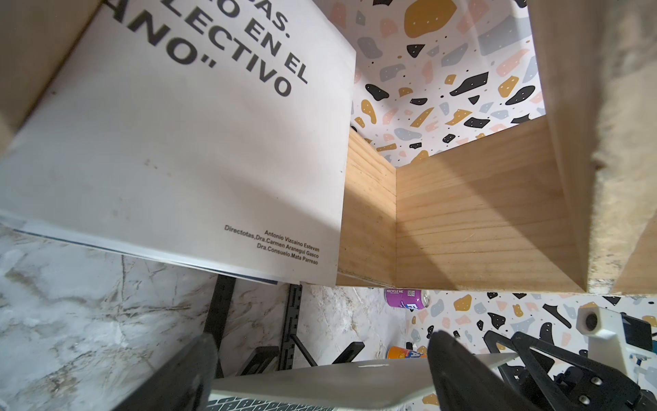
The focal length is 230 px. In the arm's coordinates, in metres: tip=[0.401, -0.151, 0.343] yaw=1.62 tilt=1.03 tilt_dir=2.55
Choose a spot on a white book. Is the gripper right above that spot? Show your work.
White book: at (170, 142)
Spot straight below the gripper: (156, 305)
Error right in the picture ≈ -0.059 m, ignoring height (the point only appears right of the landing spot because of the viewpoint)
Error up in the picture ≈ 0.081 m
Picture right, in the arm's axes = (cos(yaw), sin(yaw)) = (cos(1.62), sin(1.62)) = (-0.049, 0.999)
Picture up, in the arm's axes = (-sin(yaw), cos(yaw)) = (-0.999, -0.049)
Move = error right × picture right + error up × picture up = -0.059 × (-0.049, 0.999) + 0.081 × (-0.999, -0.049) = (-0.078, -0.063) m
Goal = tip + move = (0.401, -0.151) + (-0.078, -0.063) = (0.323, -0.214) m
Distance to move = √((-0.078)² + (-0.063)²) = 0.100 m
Lined up (within 0.02 m)? 0.100 ≥ 0.02, so no
